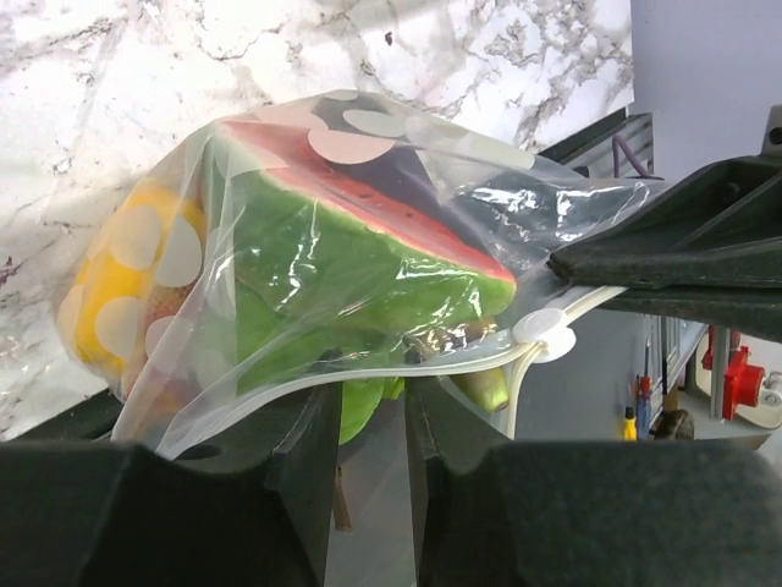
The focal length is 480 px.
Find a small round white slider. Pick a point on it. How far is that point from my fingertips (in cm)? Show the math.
Where the fingertips would meet: at (373, 360), depth ≈ 14.9 cm
Small round white slider: at (544, 327), depth ≈ 13.3 cm
Forward = object depth − fingertip depth = 13.3 − 14.9 = -1.6 cm
Right of the fingertips ≈ 4.8 cm
Down from the fingertips ≈ -1.1 cm
Distance = √(forward² + right² + down²) = √((-1.6)² + 4.8² + (-1.1)²) = 5.2 cm
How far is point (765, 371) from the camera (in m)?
1.25
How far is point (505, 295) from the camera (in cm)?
14.0
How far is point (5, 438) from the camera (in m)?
0.24
